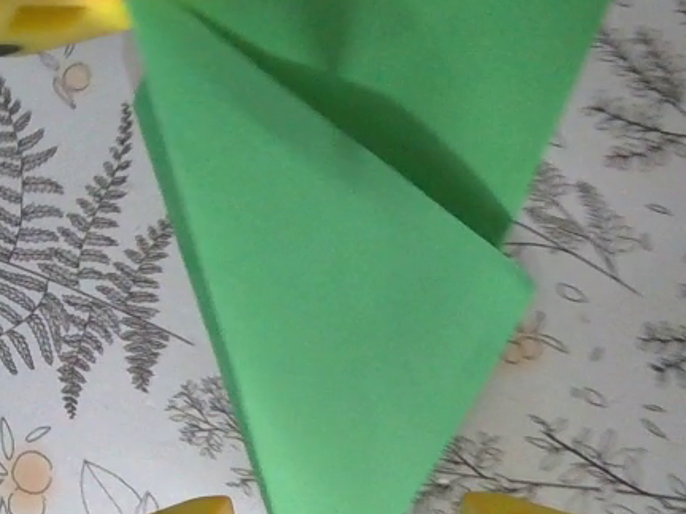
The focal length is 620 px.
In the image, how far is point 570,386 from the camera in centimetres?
13.7

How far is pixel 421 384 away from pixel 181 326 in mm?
59

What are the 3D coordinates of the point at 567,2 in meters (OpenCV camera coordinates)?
(0.053, -0.060, 0.149)

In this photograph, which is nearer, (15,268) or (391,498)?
(391,498)

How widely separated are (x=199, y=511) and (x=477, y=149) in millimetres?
101

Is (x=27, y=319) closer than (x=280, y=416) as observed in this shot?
No

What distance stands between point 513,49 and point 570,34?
0.046 ft

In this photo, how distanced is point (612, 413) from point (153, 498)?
0.107m

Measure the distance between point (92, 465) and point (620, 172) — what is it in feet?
0.466

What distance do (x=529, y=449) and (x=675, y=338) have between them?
4.1cm

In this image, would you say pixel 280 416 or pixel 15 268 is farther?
pixel 15 268

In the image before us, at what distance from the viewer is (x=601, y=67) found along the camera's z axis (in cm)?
14.7

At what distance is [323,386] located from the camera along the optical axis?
13.3cm

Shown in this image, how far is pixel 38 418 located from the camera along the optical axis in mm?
149

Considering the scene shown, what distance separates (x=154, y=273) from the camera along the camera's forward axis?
5.96 inches

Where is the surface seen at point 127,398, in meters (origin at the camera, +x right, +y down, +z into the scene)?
(-0.052, 0.034, 0.148)

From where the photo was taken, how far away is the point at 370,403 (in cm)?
13.5

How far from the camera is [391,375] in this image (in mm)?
135

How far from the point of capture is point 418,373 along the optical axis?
0.136m

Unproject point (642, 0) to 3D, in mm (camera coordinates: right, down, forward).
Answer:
(70, -60, 148)

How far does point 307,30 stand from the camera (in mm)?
152
